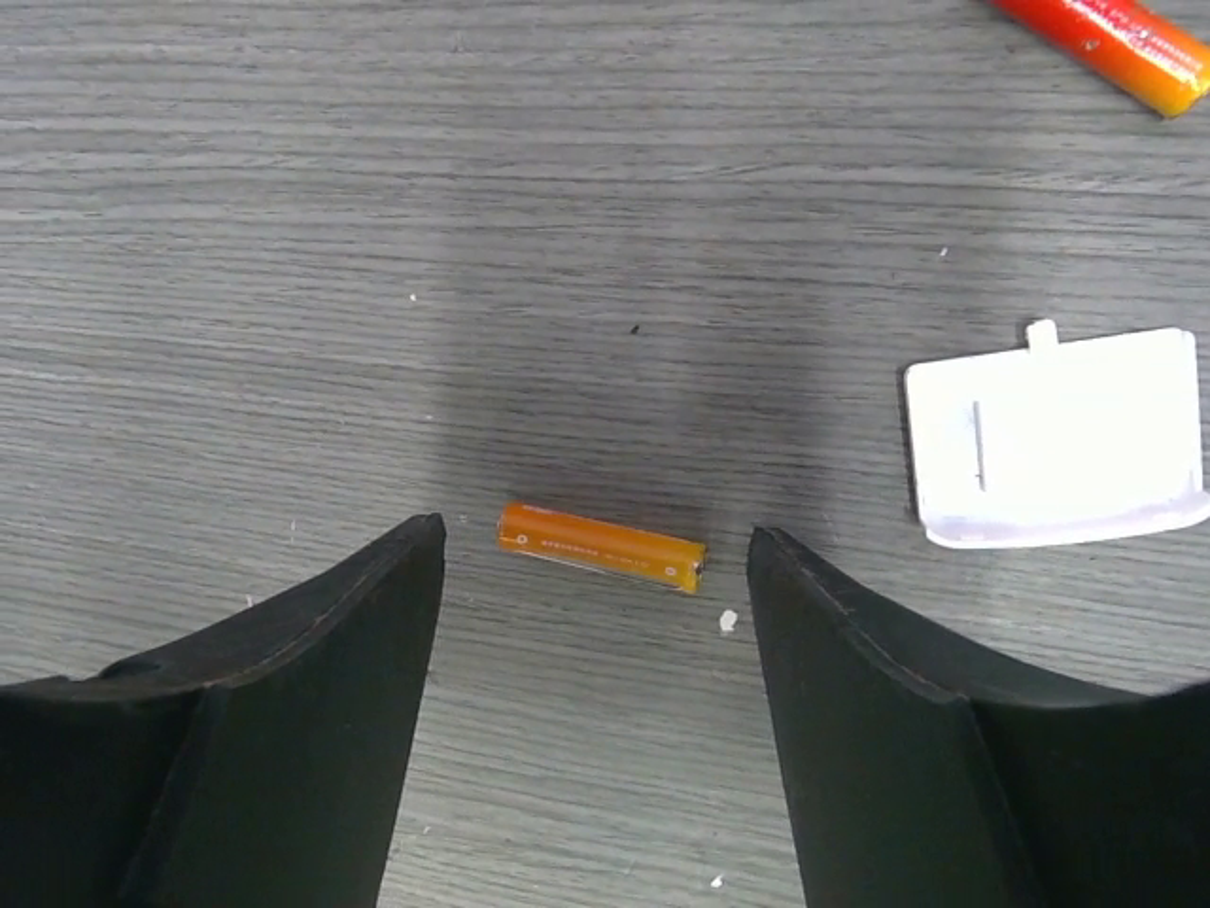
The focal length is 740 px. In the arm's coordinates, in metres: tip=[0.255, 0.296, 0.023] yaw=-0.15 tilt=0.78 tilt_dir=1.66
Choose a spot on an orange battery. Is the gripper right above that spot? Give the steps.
Orange battery: pixel (532, 530)
Spot straight below the gripper: (595, 541)
Gap right in the picture ≈ -0.013 m
Gap up in the picture ≈ 0.001 m
Picture right, in the arm's axes = (cos(yaw), sin(yaw)) = (cos(-0.15), sin(-0.15)) = (0.989, -0.149)
Picture up, in the arm's axes = (-sin(yaw), cos(yaw)) = (0.149, 0.989)
Move = gap right × picture right + gap up × picture up = -0.013 × (0.989, -0.149) + 0.001 × (0.149, 0.989) = (-0.013, 0.003) m
Goal = tip + move = (0.255, 0.296) + (-0.013, 0.003) = (0.242, 0.299) m
Length of the move = √((-0.013)² + 0.003²) = 0.013 m
Lined up (within 0.02 m)? 0.013 < 0.02, so yes
